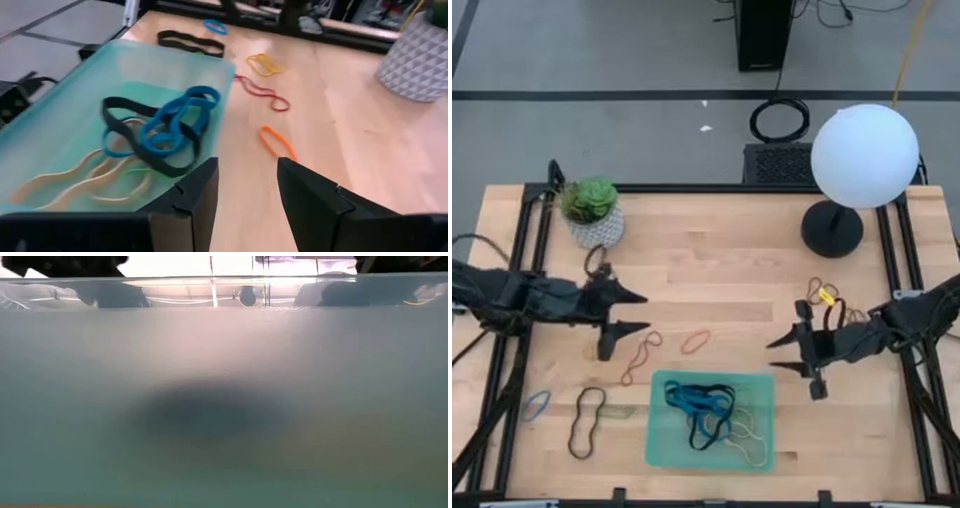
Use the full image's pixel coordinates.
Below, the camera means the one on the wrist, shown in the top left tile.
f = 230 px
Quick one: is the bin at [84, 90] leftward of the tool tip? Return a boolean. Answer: true
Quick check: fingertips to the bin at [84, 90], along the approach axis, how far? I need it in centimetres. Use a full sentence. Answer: The forward offset of the bin at [84, 90] from the gripper's fingertips along the gripper's axis is 21.3cm.
